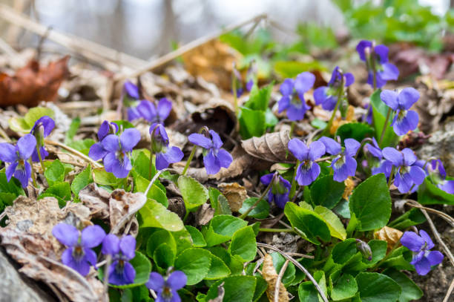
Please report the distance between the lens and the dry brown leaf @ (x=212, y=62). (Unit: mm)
Roughly 410 mm from the viewpoint.
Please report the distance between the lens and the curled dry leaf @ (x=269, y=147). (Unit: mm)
Roughly 236 mm from the viewpoint.
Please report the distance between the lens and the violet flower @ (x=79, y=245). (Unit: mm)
Roughly 183 mm from the viewpoint.
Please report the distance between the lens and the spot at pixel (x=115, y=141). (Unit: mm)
Roughly 204 mm from the viewpoint.
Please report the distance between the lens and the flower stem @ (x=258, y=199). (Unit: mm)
Roughly 223 mm from the viewpoint.
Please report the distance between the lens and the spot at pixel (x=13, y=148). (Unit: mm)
Roughly 203 mm from the viewpoint.
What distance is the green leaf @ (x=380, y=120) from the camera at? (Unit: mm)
The depth is 246 mm.
